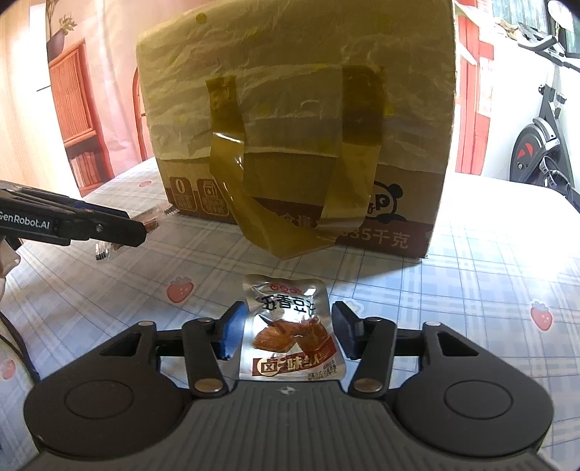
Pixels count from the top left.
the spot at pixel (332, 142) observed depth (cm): 18.2
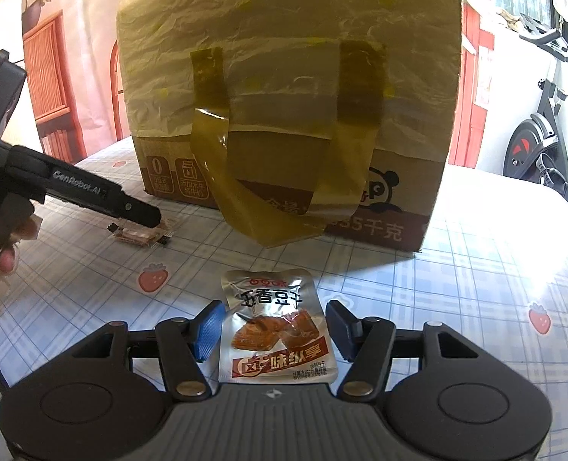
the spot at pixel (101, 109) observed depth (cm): 56.1
